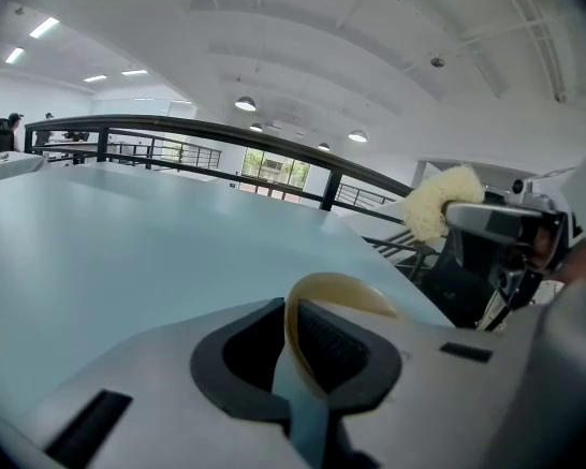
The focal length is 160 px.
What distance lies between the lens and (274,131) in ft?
19.392

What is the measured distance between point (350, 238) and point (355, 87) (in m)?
4.942

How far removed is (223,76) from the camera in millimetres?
3422

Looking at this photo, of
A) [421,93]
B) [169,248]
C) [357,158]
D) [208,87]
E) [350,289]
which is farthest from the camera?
[357,158]

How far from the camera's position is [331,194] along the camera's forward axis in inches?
33.87

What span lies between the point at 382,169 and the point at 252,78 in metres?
5.121

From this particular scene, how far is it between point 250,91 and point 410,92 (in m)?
4.924

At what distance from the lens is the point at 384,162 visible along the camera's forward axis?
182.78 inches

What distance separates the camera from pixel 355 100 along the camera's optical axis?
367.6 centimetres

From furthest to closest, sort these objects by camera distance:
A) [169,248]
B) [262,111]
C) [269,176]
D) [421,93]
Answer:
1. [269,176]
2. [262,111]
3. [421,93]
4. [169,248]

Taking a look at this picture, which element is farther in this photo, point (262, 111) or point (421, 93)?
point (262, 111)

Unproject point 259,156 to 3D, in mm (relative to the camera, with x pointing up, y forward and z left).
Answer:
(3529, 6679, 1535)

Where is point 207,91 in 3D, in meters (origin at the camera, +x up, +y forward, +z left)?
(4.349, 3.504, 2.655)

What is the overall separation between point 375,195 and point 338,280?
17.626 ft

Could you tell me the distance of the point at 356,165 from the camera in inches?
31.92

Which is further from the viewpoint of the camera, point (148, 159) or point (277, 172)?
point (277, 172)

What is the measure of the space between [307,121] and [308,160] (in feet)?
20.666

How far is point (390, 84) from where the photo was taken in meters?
2.575

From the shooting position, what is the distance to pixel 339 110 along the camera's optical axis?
4.393 m

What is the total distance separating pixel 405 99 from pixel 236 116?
6234 mm

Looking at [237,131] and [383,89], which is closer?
[237,131]

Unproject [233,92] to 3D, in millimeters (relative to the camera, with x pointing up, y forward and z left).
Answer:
(5033, 4309, 2149)

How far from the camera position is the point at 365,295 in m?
0.143
